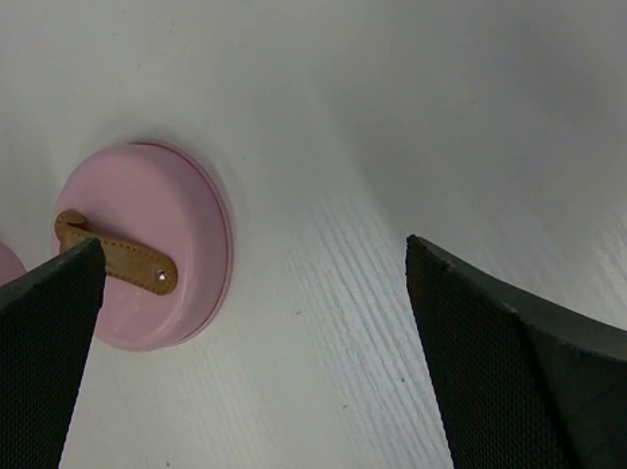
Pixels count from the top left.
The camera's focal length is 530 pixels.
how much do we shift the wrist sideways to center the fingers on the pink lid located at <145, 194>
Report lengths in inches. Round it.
2 in to the left to line up with the pink lid located at <145, 194>.
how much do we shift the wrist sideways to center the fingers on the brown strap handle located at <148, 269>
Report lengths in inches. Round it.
2 in to the left to line up with the brown strap handle located at <148, 269>.
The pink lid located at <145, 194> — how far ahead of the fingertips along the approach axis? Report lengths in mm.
Approximately 73 mm.
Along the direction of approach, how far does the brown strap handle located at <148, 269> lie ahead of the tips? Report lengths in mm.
Something like 44 mm.
